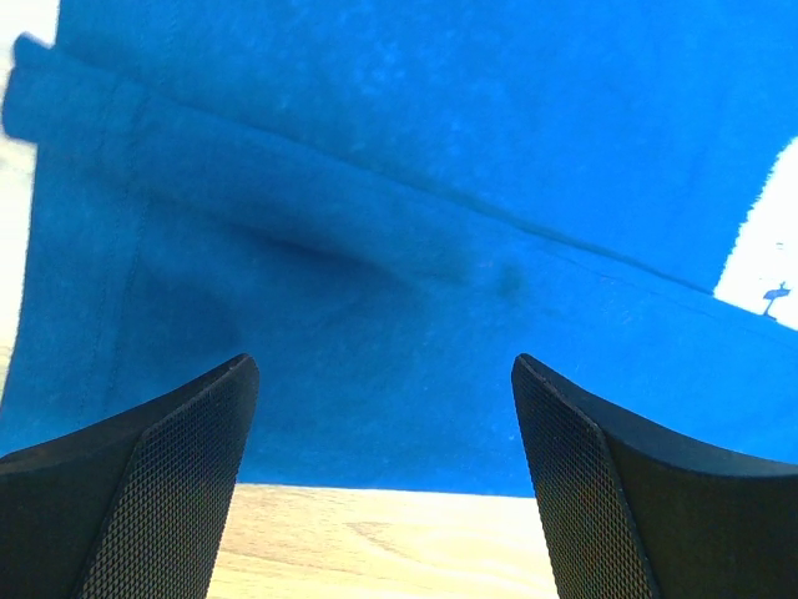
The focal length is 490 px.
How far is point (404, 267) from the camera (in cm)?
17.5
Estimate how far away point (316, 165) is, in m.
0.15
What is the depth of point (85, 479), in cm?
7.1
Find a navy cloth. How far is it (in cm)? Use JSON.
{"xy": [383, 199], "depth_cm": 16.5}
